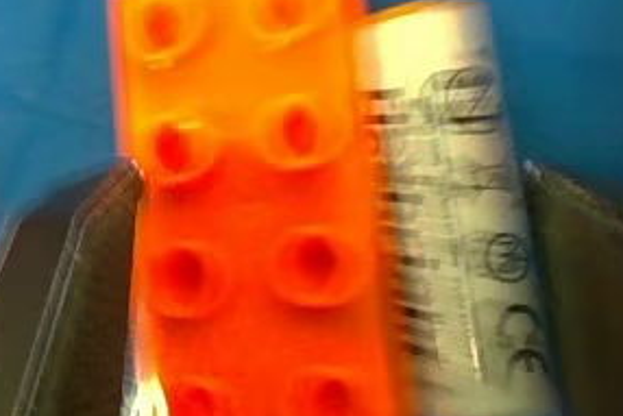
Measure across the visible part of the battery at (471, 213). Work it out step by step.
Actual size ≈ 1.6 cm
Opposite edges: (385, 228), (523, 205)
Size in the image = √((523 − 385)² + (228 − 205)²) = 140 px
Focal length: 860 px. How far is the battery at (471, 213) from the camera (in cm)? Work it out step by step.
Depth = focal length × actual size ÷ size in the image = 860 × 1.6 ÷ 140 = 9.8 cm
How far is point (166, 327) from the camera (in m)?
0.107
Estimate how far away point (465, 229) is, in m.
0.099
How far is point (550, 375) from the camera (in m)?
0.097
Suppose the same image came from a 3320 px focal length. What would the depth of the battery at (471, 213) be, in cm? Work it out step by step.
Depth = focal length × actual size ÷ size in the image = 3320 × 1.6 ÷ 140 = 37.9 cm
